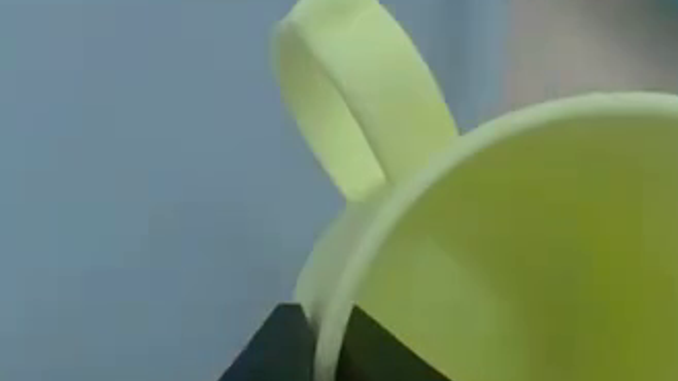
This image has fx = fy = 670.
Input: Does point x=200, y=104 sit beyond the 8 inches mark from the camera?
Output: yes
Input: Tell me the distance between the camera and the handle at x=355, y=75. Roughly is fine. Say it as you would aloud.
Output: five inches
Input: Does point x=479, y=99 lie beyond 20 inches of the camera?
Output: no
Input: how far is it point x=553, y=169 to point x=301, y=223
Roughly is fine. Say it as you would aloud.
Output: six inches
Input: Work out which of point x=553, y=169 and point x=553, y=365 is closer to the camera.
Output: point x=553, y=169
Input: In this image, is point x=514, y=15 over 30 inches away from the camera?
Output: no
